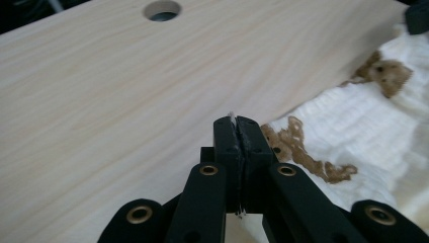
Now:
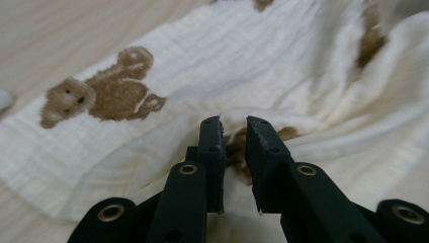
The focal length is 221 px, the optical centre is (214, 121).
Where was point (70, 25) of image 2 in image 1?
[192, 78]
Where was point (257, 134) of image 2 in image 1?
on the gripper
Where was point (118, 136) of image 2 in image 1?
hidden
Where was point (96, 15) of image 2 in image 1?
[211, 71]
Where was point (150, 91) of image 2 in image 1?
hidden
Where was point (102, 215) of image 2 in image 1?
on the gripper
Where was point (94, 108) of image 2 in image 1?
hidden
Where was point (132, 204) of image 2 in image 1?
on the gripper
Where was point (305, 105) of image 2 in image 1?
[392, 175]
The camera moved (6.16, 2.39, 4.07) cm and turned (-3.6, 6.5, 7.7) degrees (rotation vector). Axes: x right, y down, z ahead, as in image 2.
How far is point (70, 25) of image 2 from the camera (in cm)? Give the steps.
In image 1: (192, 78)
Lens distortion: small
Corrected for the turn = (192, 78) rotated by (3.6, -6.5, -7.7) degrees = (159, 68)
Parallax in x = 159 - 70 = 89 px
Pixels from centre = 159 - 214 = -55 px
Depth = (focal length * move right - pixels from centre * move ahead) / parallax = (221 * 6.16 - (-55) * 4.07) / 89 = (1361.36 - (-223.85)) / 89 = 1585.21 / 89 = 17.8 cm
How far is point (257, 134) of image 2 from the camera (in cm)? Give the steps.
In image 1: it moves with the camera, so can't triangulate
Estimated depth: about 8.7 cm
